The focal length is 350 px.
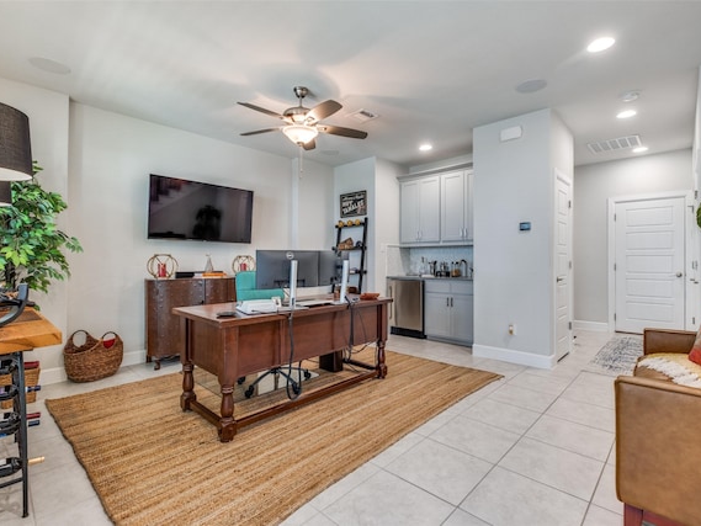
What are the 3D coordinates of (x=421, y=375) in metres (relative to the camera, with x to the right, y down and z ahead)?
(0.72, 1.12, 3.50)

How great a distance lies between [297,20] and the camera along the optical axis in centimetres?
234

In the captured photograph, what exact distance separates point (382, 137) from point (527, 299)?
105 inches

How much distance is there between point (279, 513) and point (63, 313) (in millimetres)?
3064

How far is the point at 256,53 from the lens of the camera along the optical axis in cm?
272

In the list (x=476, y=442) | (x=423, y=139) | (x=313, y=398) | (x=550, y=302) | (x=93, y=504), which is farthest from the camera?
(x=423, y=139)

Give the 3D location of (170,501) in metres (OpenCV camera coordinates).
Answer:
(-0.85, 1.13, 1.70)

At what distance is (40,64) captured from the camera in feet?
9.61

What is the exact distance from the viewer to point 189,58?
281 centimetres

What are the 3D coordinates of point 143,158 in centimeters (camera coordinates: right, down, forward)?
(-234, -119, 407)

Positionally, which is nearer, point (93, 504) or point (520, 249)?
point (93, 504)

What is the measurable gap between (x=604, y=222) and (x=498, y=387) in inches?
157

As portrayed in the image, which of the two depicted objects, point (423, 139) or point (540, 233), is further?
point (423, 139)

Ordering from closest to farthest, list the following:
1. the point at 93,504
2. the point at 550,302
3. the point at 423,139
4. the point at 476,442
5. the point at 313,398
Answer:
the point at 93,504 → the point at 476,442 → the point at 313,398 → the point at 550,302 → the point at 423,139

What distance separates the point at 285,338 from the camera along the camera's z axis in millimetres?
2539

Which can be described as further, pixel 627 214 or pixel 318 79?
pixel 627 214

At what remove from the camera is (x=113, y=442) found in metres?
2.24

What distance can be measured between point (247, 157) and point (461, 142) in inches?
117

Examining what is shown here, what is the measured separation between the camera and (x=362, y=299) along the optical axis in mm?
3260

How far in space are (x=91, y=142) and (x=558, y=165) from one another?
16.5 feet

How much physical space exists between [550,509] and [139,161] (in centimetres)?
470

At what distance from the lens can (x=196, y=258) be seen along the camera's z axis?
4.48 meters

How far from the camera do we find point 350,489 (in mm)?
1766
